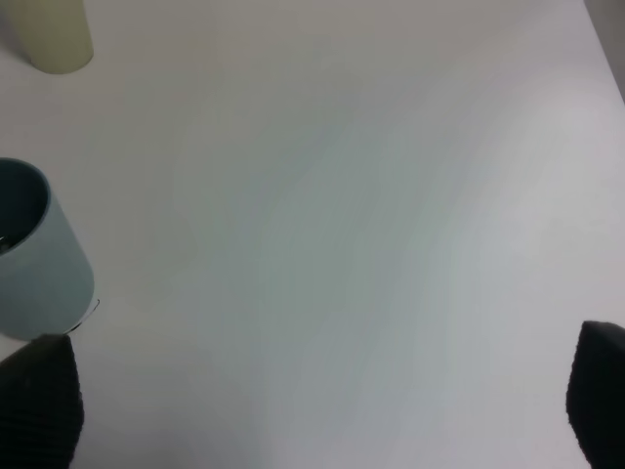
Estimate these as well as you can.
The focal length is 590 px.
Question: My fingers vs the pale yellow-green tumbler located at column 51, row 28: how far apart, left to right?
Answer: 16.8 cm left

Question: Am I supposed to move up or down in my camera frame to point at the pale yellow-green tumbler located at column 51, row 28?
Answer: up

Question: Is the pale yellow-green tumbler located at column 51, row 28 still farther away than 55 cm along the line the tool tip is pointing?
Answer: nope

